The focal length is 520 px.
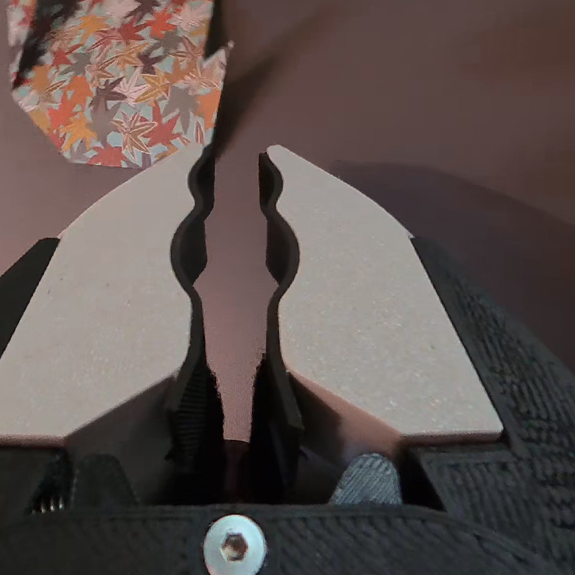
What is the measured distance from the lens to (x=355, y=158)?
0.580 feet

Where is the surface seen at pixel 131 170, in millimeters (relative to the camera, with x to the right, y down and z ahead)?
(-63, -47, 197)

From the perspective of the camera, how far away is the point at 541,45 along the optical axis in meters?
0.167

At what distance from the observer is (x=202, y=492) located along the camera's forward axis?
0.571 ft

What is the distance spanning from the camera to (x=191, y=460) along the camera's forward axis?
17.5 centimetres

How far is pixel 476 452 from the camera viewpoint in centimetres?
6.9

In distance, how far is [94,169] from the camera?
0.201 meters

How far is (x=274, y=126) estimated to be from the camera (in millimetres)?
185

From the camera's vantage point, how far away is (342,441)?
0.240 ft

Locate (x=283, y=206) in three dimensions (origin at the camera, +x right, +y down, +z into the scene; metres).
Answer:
(-0.001, -0.017, 0.102)

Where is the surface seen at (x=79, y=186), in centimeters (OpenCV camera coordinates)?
(-8.5, -4.2, 20.1)

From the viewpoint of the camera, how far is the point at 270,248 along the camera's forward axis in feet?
0.354
